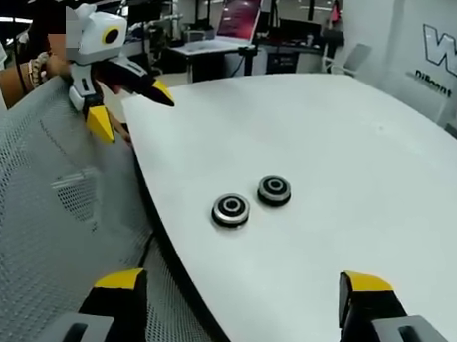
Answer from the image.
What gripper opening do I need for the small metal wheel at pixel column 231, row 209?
Around 4.2 centimeters, I'd say.
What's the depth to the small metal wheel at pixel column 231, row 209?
I'd say 23.4 centimeters.
